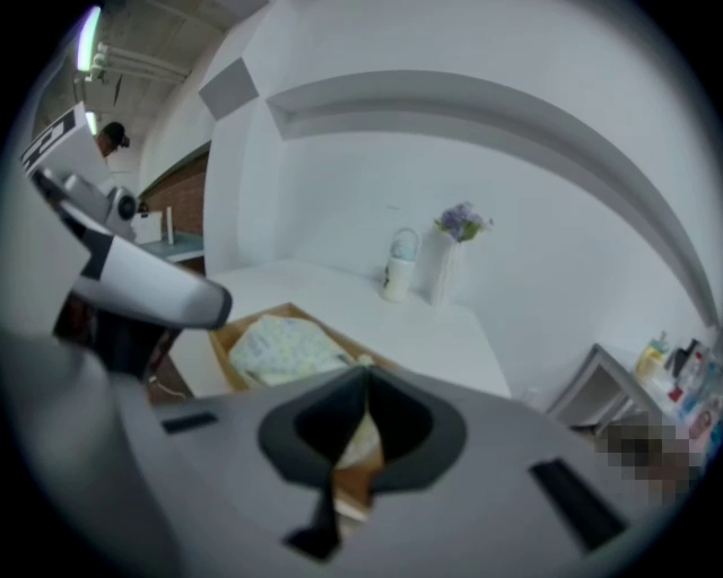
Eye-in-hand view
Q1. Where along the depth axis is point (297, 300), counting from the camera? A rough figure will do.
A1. ~414 mm

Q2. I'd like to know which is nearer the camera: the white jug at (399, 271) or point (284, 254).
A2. the white jug at (399, 271)

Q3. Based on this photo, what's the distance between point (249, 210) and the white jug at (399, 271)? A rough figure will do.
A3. ~667 mm

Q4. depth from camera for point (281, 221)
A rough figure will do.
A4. ~736 mm

